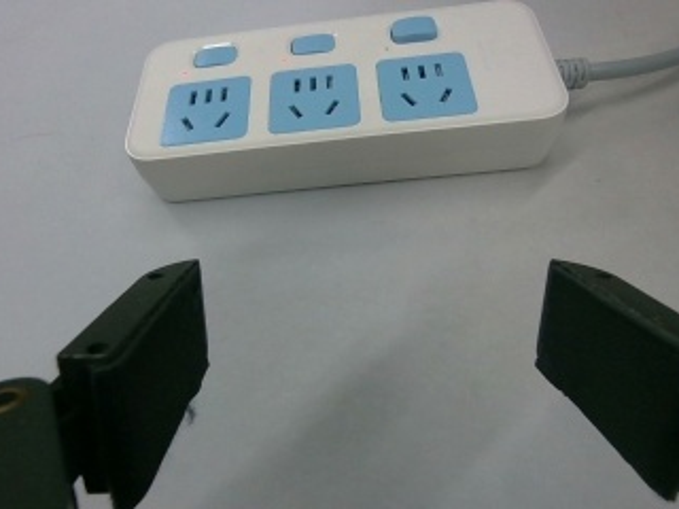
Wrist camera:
1. Quick one: the point at column 641, row 429 or the point at column 501, row 247, which is farther out from the camera? Use a full sentence.
Of the point at column 501, row 247 and the point at column 641, row 429, the more distant from the viewpoint is the point at column 501, row 247.
2. Compute the depth of the point at column 270, row 437 in camera coordinates. Report lengths in inches. Use a full sentence.
The point at column 270, row 437 is at a depth of 5.6 inches.
3. i need the depth for the point at column 47, row 300
Report lengths in inches. Use a full sentence.
The scene depth at the point at column 47, row 300 is 7.0 inches.
4. how far is it the point at column 361, row 119 to the point at column 270, row 437
Report lengths in inches. Use a full sentence.
As the crow flies, the point at column 361, row 119 to the point at column 270, row 437 is 4.4 inches.
5. What's the depth of the point at column 361, row 119 in this frame? Report lengths in inches. Use a full sentence.
Along the camera's viewing axis, the point at column 361, row 119 is 6.6 inches out.
6. Need depth of the point at column 440, row 158 from the camera. Report lengths in inches. Use a full sentence.
The range from the camera to the point at column 440, row 158 is 6.9 inches.
7. What depth would a depth sensor at the camera report for the point at column 47, row 314? Report lengths in inches. Use a full sentence.
The distance between the lens and the point at column 47, row 314 is 6.8 inches.
